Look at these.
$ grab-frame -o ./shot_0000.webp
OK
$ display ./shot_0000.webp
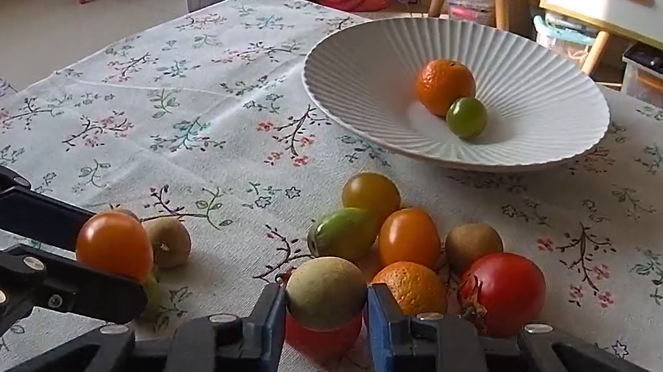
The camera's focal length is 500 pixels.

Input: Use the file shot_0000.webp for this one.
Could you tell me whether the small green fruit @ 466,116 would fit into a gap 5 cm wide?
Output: Yep
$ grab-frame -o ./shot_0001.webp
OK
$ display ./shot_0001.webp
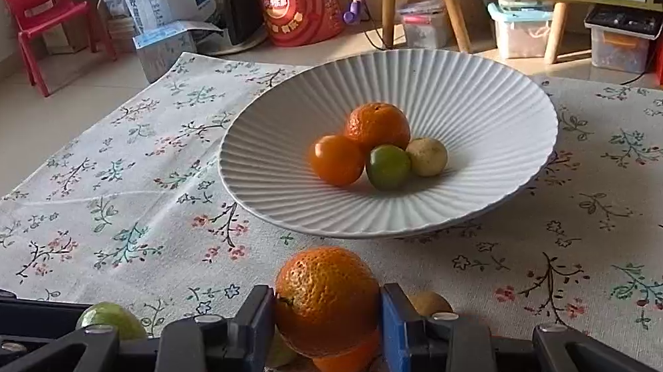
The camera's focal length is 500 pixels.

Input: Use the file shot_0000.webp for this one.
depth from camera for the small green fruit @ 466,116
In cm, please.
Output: 31.0
